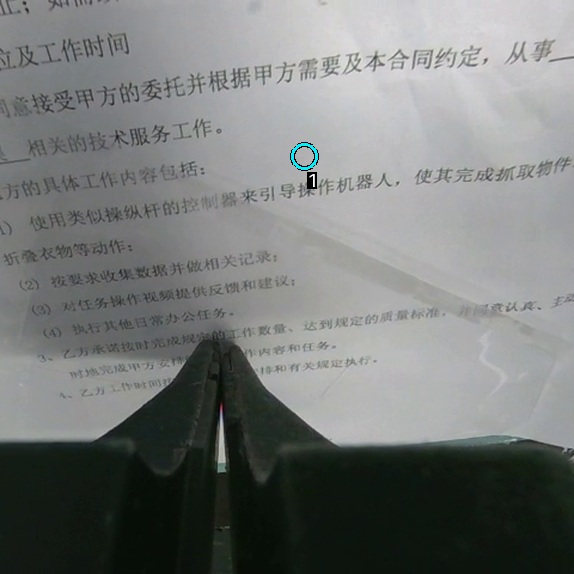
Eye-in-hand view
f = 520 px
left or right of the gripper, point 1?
Right
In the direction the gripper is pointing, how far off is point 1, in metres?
0.009 meters
